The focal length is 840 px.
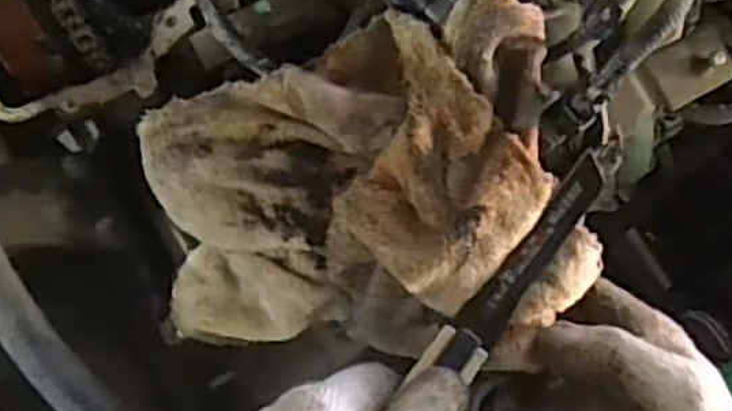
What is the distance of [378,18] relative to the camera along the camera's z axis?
42.1 cm

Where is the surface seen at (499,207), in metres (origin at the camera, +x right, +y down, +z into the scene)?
(0.060, 0.001, 0.375)

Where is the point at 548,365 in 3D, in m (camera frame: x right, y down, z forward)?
(0.083, 0.073, 0.378)

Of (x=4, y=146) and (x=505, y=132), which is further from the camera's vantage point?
(x=4, y=146)

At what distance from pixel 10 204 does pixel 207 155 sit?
0.166m

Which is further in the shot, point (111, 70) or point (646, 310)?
point (111, 70)

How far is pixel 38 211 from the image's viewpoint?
51.3 cm

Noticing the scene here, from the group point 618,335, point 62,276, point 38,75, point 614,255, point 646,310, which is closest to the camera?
point 618,335

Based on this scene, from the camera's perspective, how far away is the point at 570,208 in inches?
15.22

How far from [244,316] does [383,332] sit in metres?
0.078

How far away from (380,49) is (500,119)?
0.076 metres

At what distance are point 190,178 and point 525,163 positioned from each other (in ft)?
0.531

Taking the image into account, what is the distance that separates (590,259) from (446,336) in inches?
2.99

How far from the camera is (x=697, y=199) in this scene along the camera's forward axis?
98.9 centimetres

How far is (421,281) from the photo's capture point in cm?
37.3

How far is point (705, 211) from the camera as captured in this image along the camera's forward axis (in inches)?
38.12

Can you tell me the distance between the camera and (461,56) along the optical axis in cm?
37.6

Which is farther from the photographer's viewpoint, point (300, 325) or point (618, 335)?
point (300, 325)

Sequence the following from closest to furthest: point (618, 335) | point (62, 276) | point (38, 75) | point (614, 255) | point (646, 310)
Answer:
point (618, 335) → point (646, 310) → point (38, 75) → point (62, 276) → point (614, 255)

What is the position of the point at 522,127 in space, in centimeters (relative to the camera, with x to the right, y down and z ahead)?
(7.1, -3.6, 38.1)

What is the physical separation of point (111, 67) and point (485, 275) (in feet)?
0.825

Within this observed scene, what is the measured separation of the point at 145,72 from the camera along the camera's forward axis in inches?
19.07

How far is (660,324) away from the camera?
398 mm
